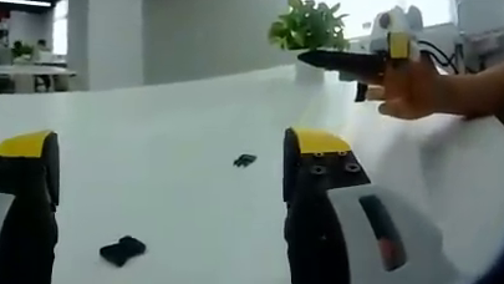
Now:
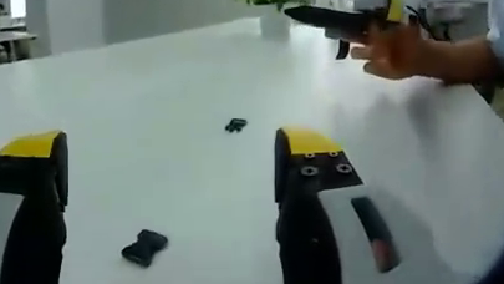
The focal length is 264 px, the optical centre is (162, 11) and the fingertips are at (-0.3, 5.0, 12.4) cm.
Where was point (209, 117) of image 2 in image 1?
[221, 152]
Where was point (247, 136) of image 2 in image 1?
[252, 170]
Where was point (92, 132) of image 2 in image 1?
[106, 155]
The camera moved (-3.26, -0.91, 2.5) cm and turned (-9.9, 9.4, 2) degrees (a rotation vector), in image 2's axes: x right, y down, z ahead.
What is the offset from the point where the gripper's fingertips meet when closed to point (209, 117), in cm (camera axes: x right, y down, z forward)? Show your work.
In image 1: (221, 152)
Lens distortion: too large to triangulate
Depth: about 32.7 cm
Right of the camera: about 6.3 cm
Down from the camera: about 14.1 cm
Offset = (right, down, depth) - fingertips = (6.3, 14.1, 32.7) - (-0.3, 5.0, 12.4) = (6.6, 9.1, 20.3) cm
If I closed now, would that point be between the fingertips? no
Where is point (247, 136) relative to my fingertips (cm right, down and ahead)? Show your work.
In image 1: (252, 170)
Lens distortion: too large to triangulate
Depth: about 26.3 cm
Right of the camera: about 9.5 cm
Down from the camera: about 14.1 cm
Offset = (right, down, depth) - fingertips = (9.5, 14.1, 26.3) - (-0.3, 5.0, 12.4) = (9.8, 9.1, 13.9) cm
If I closed now, would that point be between the fingertips? no
